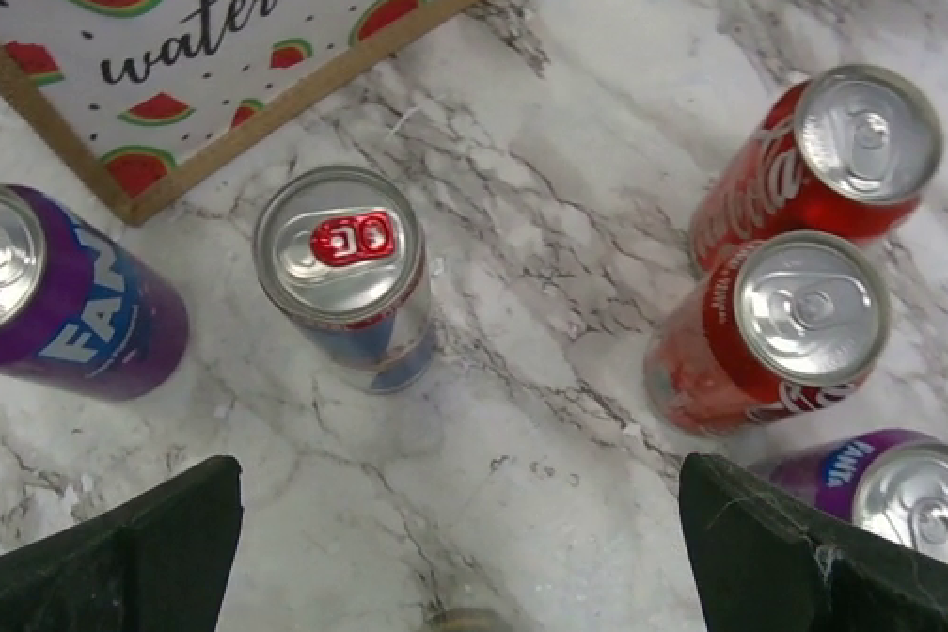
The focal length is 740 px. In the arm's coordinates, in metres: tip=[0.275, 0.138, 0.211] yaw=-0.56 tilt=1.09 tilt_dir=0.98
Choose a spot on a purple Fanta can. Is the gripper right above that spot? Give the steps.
Purple Fanta can: at (8, 284)
Going straight down, the gripper lands at: (454, 507)
Error right in the image ≈ -0.145 m
Error up in the image ≈ 0.067 m
Image right, in the arm's axes = (cos(yaw), sin(yaw)) = (cos(-0.56), sin(-0.56)) = (0.847, -0.531)
Image up, in the arm's axes = (-sin(yaw), cos(yaw)) = (0.531, 0.847)
Move = error right * image right + error up * image up = -0.145 * (0.847, -0.531) + 0.067 * (0.531, 0.847) = (-0.087, 0.134) m
Goal = tip + move = (0.275, 0.138) + (-0.087, 0.134) = (0.188, 0.272) m
Length of the move = sqrt((-0.087)^2 + 0.134^2) = 0.160 m
Lined up (within 0.02 m)? 0.160 >= 0.02, so no
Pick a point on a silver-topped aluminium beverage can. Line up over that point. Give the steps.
Silver-topped aluminium beverage can: at (337, 241)
Going straight down, the gripper lands at: (454, 507)
Error right in the image ≈ -0.036 m
Error up in the image ≈ 0.074 m
Image right, in the arm's axes = (cos(yaw), sin(yaw)) = (cos(-0.56), sin(-0.56)) = (0.847, -0.531)
Image up, in the arm's axes = (-sin(yaw), cos(yaw)) = (0.531, 0.847)
Move = error right * image right + error up * image up = -0.036 * (0.847, -0.531) + 0.074 * (0.531, 0.847) = (0.009, 0.082) m
Goal = tip + move = (0.275, 0.138) + (0.009, 0.082) = (0.284, 0.220) m
Length of the move = sqrt(0.009^2 + 0.082^2) = 0.082 m
Lined up to begin with (within 0.02 m)? 0.082 >= 0.02, so no
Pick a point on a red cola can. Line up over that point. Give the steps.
Red cola can: at (781, 331)
Going straight down, the gripper lands at: (454, 507)
Error right in the image ≈ 0.107 m
Error up in the image ≈ 0.051 m
Image right, in the arm's axes = (cos(yaw), sin(yaw)) = (cos(-0.56), sin(-0.56)) = (0.847, -0.531)
Image up, in the arm's axes = (-sin(yaw), cos(yaw)) = (0.531, 0.847)
Move = error right * image right + error up * image up = 0.107 * (0.847, -0.531) + 0.051 * (0.531, 0.847) = (0.118, -0.014) m
Goal = tip + move = (0.275, 0.138) + (0.118, -0.014) = (0.393, 0.124) m
Length of the move = sqrt(0.118^2 + (-0.014)^2) = 0.119 m
Lined up to begin with (within 0.02 m)? 0.119 >= 0.02, so no
